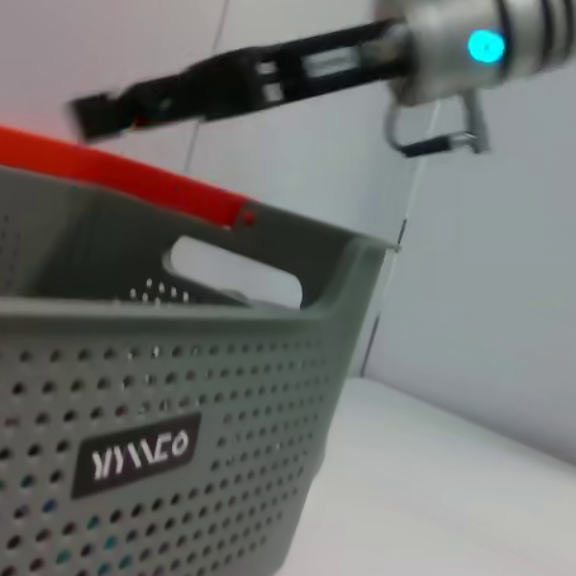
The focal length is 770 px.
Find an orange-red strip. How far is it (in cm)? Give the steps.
Location: (115, 172)
Edges: (109, 189), (118, 156)
Span in the image = √((118 − 109)² + (189 − 156)²) = 34 px
Real span ≈ 2.3 cm
Distance = focal length × real span / span in the image = 770 × 2.3 / 34 = 52.1 cm
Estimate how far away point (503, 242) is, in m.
0.907
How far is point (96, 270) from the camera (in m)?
0.524
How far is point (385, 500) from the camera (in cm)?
59.5
